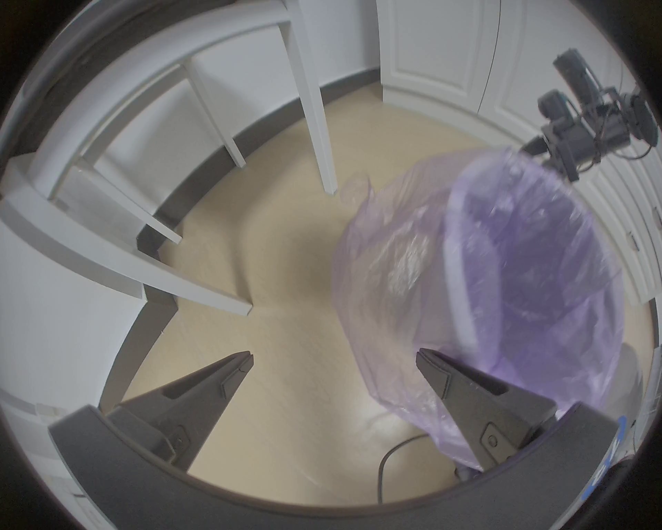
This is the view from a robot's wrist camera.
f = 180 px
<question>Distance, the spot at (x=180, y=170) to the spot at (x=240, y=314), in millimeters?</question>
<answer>481</answer>
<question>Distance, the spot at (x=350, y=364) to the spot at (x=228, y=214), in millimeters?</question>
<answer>481</answer>
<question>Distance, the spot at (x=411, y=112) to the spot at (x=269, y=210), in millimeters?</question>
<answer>690</answer>
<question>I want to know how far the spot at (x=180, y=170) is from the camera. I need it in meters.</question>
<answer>0.399</answer>
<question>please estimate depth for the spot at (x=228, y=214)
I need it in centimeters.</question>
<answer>45.3</answer>
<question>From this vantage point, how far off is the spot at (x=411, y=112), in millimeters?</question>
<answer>541</answer>
